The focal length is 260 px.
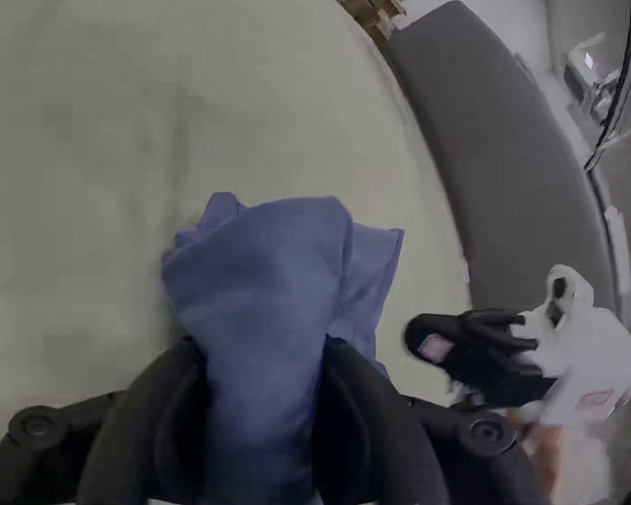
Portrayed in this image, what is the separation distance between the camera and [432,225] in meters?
0.54

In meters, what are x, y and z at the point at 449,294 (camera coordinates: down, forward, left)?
(0.097, 0.538, -0.295)

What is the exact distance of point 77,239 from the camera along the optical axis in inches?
3.94

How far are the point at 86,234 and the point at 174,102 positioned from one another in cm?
12.6

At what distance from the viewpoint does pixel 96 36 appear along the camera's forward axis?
11.0 cm

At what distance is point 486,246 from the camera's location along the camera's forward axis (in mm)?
741

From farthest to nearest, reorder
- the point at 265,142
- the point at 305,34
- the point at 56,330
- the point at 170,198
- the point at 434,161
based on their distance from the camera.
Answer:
the point at 434,161 → the point at 305,34 → the point at 265,142 → the point at 170,198 → the point at 56,330

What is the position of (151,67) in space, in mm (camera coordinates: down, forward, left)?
(-151, 149, 129)

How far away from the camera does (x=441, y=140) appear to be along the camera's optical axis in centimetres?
84.5

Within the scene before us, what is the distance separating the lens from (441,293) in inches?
19.32

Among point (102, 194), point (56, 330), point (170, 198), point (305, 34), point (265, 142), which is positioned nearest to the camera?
point (56, 330)

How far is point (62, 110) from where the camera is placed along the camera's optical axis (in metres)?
0.10

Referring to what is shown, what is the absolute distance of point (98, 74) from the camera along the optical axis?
11.4 cm

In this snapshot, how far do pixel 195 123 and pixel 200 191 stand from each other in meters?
0.06

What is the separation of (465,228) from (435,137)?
1.132 feet

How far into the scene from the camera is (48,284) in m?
0.08

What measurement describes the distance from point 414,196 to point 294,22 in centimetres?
42.3

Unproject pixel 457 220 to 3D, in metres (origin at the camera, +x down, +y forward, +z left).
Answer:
(-0.091, 0.810, -0.478)

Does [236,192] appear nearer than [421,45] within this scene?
Yes

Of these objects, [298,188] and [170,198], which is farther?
[298,188]

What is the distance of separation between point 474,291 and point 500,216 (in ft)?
0.79

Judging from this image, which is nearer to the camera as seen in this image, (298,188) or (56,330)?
(56,330)

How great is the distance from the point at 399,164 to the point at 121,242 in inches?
19.31
